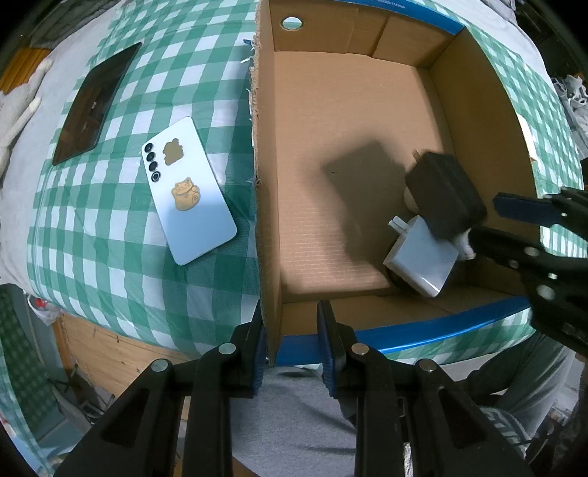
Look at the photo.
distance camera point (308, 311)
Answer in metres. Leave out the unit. 0.182
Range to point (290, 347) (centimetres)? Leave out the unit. 11.3
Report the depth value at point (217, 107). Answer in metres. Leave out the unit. 0.219
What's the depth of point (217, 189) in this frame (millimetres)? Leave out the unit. 214
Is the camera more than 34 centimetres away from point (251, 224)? no
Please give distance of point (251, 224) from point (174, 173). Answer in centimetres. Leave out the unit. 10.6
